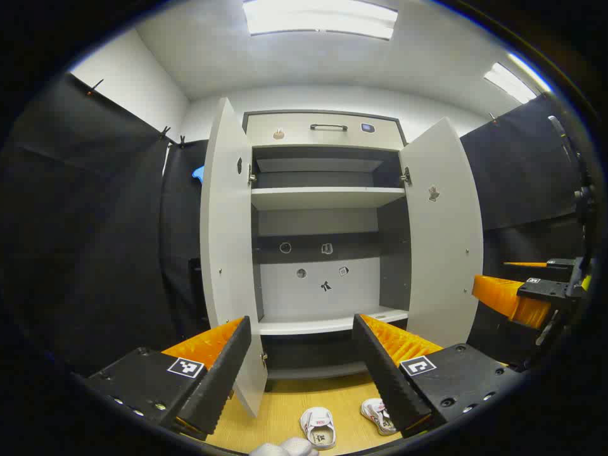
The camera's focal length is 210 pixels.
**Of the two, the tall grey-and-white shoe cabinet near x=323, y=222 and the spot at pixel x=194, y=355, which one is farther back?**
the tall grey-and-white shoe cabinet near x=323, y=222

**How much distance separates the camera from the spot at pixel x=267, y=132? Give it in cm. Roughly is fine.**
55 cm

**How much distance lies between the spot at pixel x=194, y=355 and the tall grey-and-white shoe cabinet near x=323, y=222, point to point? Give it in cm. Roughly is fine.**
73 cm

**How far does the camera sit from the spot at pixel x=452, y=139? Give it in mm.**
327 mm

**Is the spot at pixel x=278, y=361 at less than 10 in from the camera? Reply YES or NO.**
NO

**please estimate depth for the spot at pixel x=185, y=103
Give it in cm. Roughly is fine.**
140 cm

